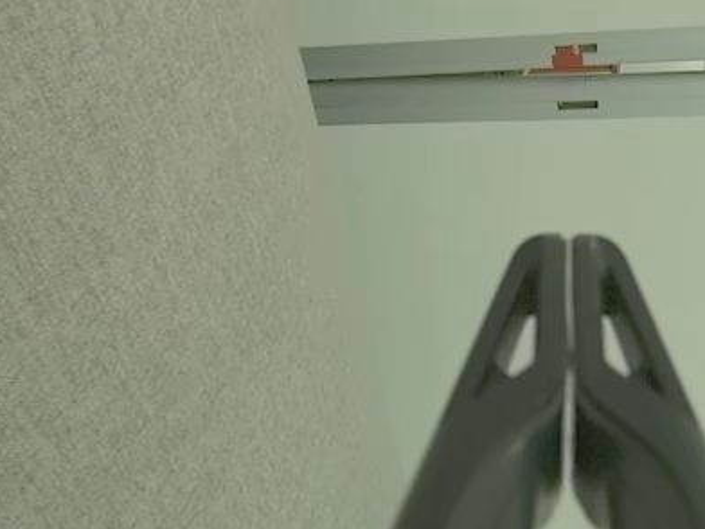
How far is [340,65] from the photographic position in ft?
2.504

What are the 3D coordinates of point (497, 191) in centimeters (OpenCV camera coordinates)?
(13.4, -6.8, 79.7)

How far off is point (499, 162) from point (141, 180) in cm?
53.8

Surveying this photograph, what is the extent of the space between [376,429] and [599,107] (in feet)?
1.210

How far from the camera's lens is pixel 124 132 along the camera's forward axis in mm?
273

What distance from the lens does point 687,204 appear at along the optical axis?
758 mm

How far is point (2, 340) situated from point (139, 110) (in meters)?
0.086

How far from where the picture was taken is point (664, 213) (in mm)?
770

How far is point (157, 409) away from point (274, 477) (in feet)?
0.320

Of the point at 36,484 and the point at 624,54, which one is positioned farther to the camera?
the point at 624,54

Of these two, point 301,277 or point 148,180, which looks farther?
point 301,277

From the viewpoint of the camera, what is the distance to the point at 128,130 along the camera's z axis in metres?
0.274

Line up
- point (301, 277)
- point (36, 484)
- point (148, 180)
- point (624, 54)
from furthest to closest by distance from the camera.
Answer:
point (624, 54)
point (301, 277)
point (148, 180)
point (36, 484)

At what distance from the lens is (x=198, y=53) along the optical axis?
317 mm

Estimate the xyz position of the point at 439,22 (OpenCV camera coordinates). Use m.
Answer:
(0.073, -0.202, 0.718)

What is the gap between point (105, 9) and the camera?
0.870 ft

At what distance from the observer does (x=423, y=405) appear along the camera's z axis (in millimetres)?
959

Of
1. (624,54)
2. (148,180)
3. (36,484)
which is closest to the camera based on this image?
(36,484)

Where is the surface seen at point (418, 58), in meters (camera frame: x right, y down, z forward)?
(0.057, -0.176, 0.741)

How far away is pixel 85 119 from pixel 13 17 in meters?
0.034

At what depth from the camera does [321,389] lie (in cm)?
42.6

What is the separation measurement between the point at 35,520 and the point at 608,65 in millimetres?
594
